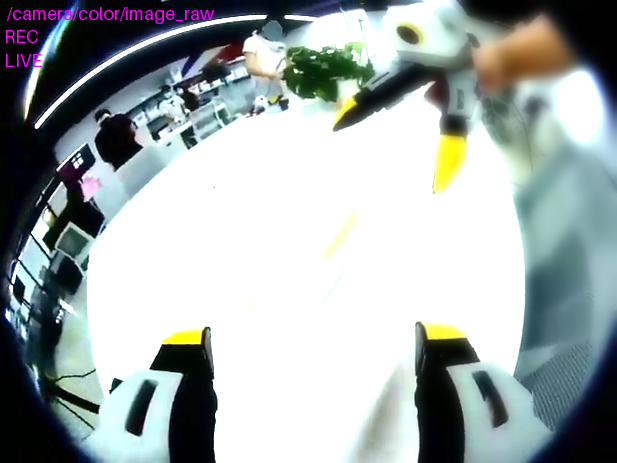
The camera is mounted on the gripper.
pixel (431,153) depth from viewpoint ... 34.9 cm
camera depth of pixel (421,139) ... 39.7 cm
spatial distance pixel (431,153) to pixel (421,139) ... 7.3 cm
